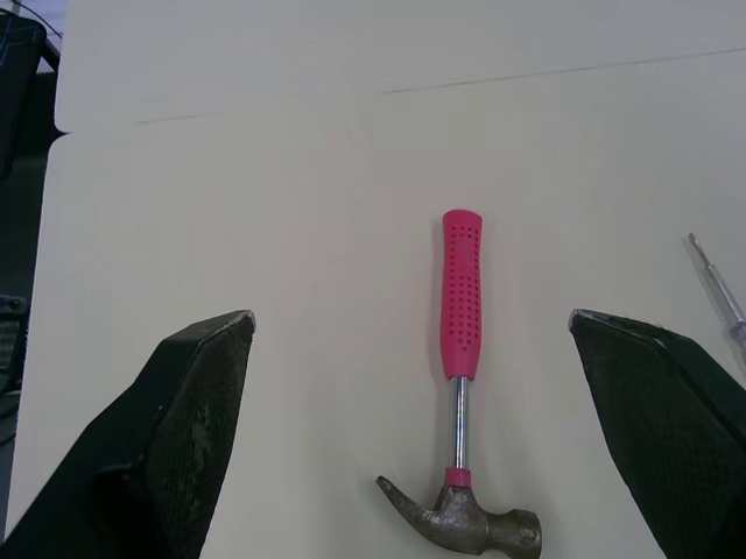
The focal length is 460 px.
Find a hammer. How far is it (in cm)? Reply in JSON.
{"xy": [457, 524], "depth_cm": 19.6}
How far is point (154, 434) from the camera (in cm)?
5.7
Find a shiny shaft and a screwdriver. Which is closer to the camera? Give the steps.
Shiny shaft: pixel (459, 383), depth ≈ 23.3 cm
Screwdriver: pixel (729, 305), depth ≈ 26.5 cm
Comparison: 23.3 < 26.5
Closer: shiny shaft
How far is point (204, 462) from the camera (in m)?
0.071
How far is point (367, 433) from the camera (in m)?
0.226
